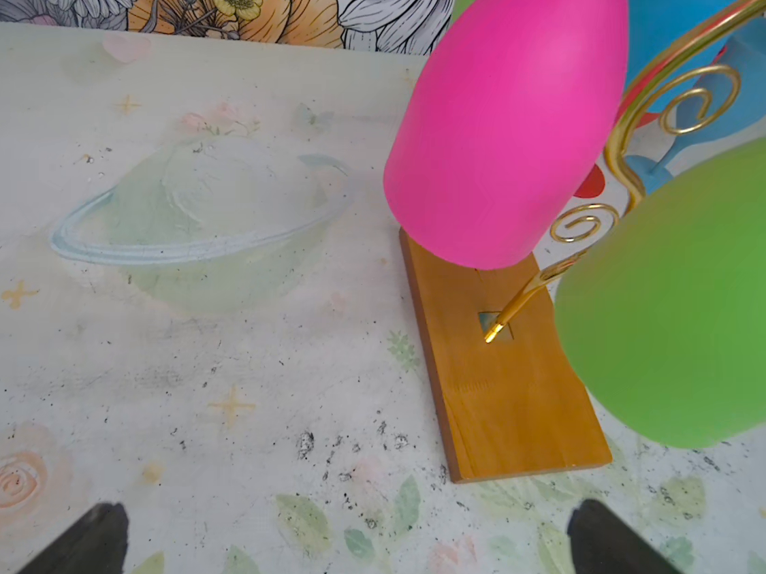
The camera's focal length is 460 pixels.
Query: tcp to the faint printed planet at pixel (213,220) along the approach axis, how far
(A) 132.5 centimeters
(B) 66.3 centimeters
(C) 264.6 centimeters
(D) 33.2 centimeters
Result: (D) 33.2 centimeters
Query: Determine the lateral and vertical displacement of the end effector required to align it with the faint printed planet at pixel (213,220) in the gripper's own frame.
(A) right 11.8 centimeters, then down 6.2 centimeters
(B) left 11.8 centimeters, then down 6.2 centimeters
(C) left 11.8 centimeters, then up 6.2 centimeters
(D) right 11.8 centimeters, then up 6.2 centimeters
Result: (B) left 11.8 centimeters, then down 6.2 centimeters
